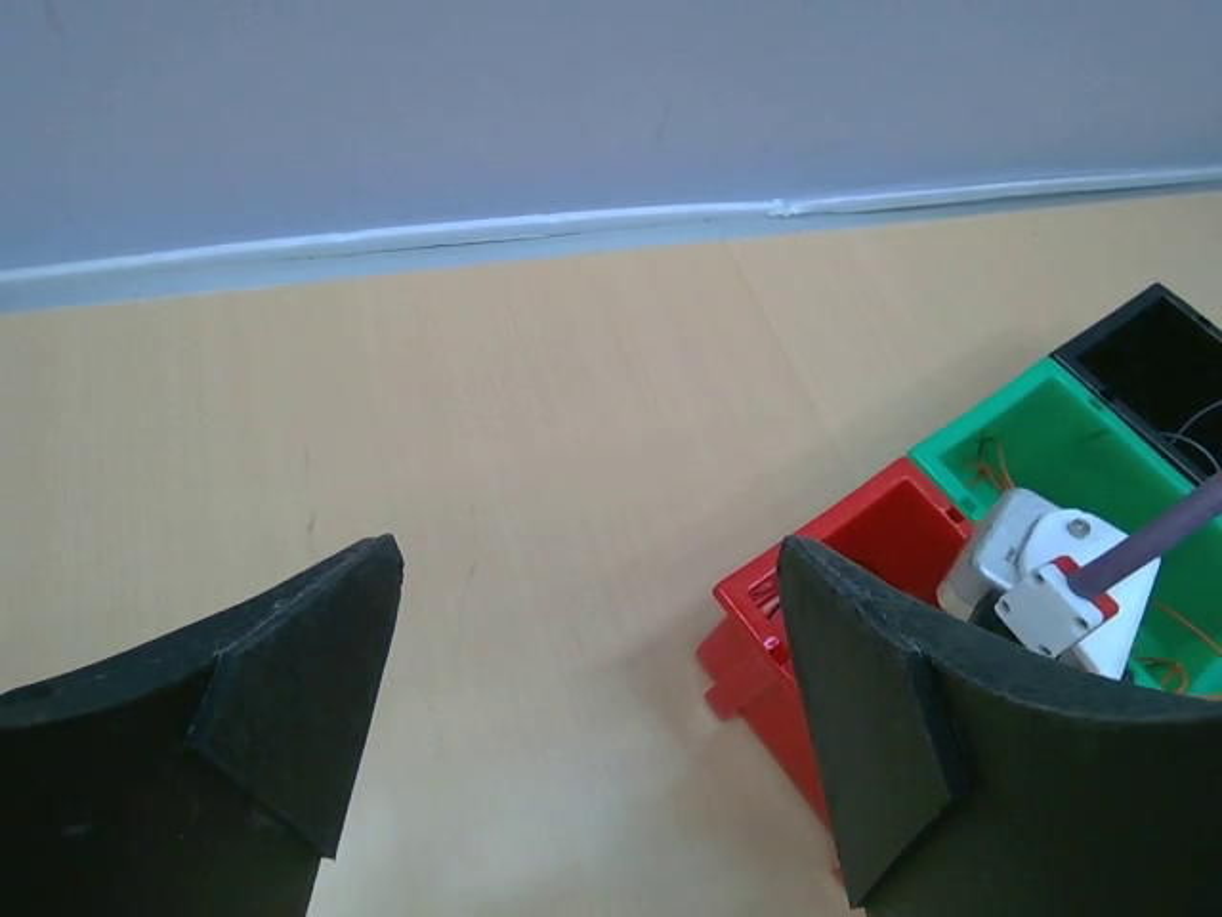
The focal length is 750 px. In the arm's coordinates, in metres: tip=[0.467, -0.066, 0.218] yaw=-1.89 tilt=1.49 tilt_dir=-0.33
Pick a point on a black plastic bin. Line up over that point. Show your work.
Black plastic bin: pixel (1152, 358)
Spot straight below the gripper: (530, 774)
Gap right in the picture ≈ 0.350 m
Gap up in the picture ≈ 0.231 m
Picture right, in the arm's axes = (cos(yaw), sin(yaw)) = (cos(-1.89), sin(-1.89)) = (-0.314, -0.949)
Picture up, in the arm's axes = (-sin(yaw), cos(yaw)) = (0.949, -0.314)
Move = gap right * picture right + gap up * picture up = 0.350 * (-0.314, -0.949) + 0.231 * (0.949, -0.314) = (0.109, -0.405) m
Target = tip + move = (0.467, -0.066) + (0.109, -0.405) = (0.576, -0.471) m
Distance to move = sqrt(0.109^2 + (-0.405)^2) = 0.419 m
Already lined up (within 0.02 m)? 0.419 >= 0.02, so no
